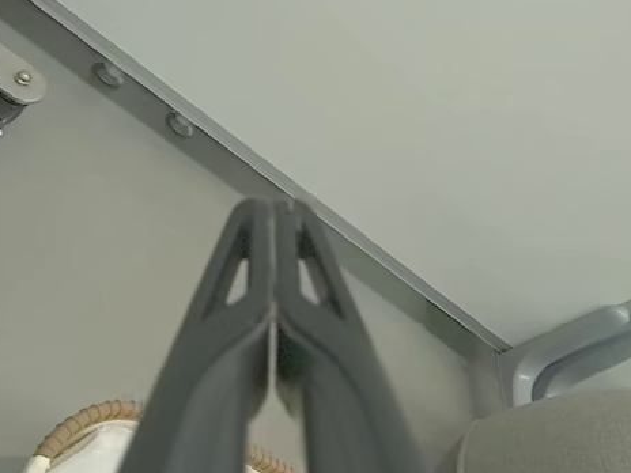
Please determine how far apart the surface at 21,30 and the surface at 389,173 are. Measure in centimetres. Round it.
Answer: 45
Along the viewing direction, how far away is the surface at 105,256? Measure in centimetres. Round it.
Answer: 64
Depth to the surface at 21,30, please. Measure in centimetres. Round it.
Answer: 70
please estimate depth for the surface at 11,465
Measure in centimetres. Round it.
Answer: 49
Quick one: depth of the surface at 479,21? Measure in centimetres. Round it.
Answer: 63
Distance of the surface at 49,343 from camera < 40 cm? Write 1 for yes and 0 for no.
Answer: 0
